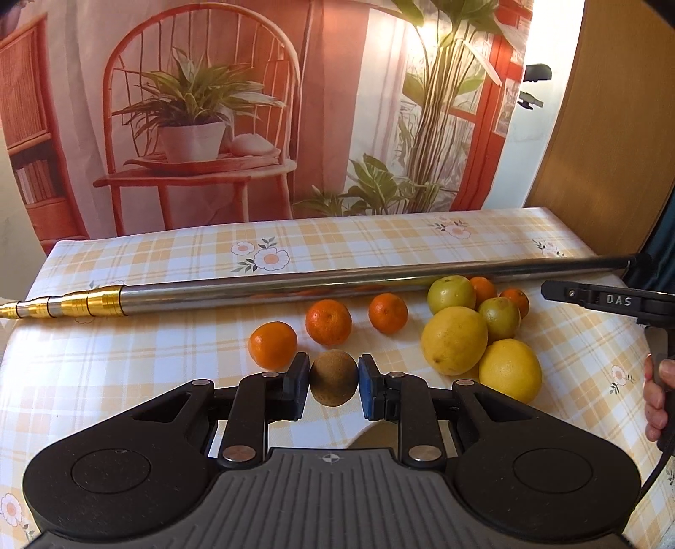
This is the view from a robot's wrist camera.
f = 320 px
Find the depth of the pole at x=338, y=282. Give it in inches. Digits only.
11.4
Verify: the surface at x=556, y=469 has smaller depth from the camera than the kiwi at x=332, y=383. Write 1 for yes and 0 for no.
1
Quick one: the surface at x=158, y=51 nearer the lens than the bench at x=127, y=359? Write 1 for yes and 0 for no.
0
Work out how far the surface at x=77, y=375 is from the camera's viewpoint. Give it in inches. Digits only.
8.1
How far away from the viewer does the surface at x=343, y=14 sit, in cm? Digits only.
41.2
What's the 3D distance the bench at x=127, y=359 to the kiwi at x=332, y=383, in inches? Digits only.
7.9
